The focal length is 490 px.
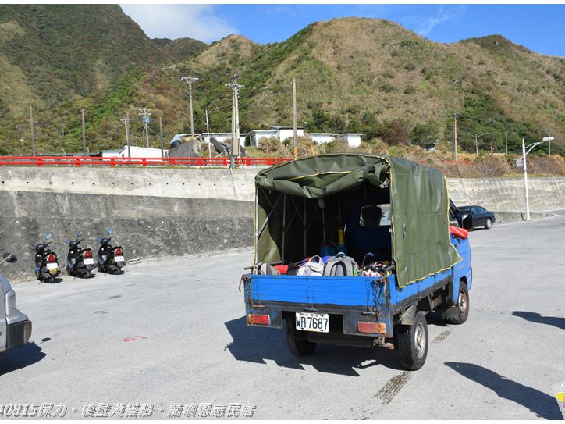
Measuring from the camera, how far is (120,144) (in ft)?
236

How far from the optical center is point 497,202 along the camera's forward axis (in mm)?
49010

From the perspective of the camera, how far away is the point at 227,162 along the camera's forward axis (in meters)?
31.0

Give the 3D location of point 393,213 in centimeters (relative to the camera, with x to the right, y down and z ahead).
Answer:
(130, 2, 571)

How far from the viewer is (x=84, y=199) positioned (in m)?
22.0

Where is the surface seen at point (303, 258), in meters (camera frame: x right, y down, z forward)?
(0.36, 0.78, 8.23)

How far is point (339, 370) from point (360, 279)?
1409mm

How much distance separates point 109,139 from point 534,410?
74645 millimetres

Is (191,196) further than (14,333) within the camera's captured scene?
Yes

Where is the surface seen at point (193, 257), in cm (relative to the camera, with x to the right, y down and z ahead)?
(-359, 182, 1968)

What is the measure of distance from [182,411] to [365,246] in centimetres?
438

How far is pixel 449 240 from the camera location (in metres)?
7.41

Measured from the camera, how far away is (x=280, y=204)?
761cm

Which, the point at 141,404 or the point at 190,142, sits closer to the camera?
the point at 141,404

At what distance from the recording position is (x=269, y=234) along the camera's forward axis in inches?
292

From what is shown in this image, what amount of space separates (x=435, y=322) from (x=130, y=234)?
41.9ft

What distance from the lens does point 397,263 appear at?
555cm

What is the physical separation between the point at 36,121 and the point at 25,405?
8447 cm

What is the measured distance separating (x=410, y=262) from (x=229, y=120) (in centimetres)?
7644

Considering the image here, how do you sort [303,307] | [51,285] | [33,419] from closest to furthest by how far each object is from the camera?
[33,419] < [303,307] < [51,285]

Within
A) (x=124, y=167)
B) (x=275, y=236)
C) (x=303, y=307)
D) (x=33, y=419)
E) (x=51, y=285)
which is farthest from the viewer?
(x=124, y=167)

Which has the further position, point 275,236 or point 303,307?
point 275,236

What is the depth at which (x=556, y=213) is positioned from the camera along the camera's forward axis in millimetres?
43264
